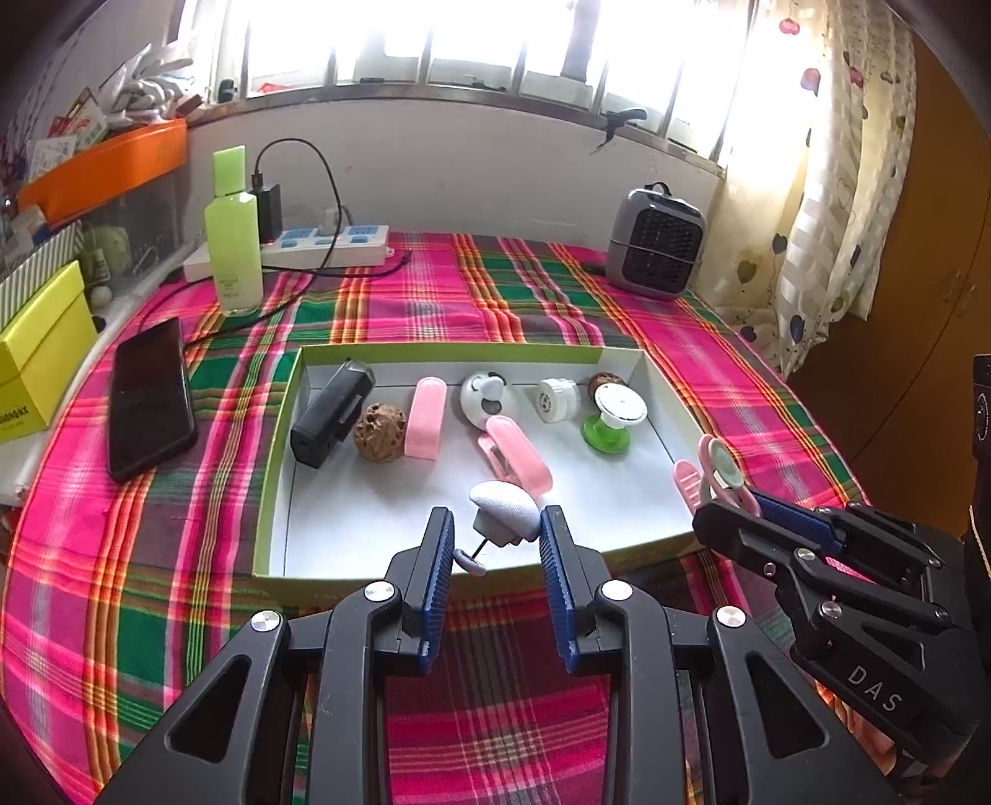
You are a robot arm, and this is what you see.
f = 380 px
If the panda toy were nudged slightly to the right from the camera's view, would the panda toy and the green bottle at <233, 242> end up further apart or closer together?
Further apart.
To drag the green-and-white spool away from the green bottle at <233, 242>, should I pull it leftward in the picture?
No.
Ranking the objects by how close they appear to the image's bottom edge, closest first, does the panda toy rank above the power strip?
Yes.
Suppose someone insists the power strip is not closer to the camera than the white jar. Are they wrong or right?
Right.
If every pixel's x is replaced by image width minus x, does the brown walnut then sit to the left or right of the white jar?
Right.
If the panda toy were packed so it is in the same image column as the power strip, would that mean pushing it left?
Yes.
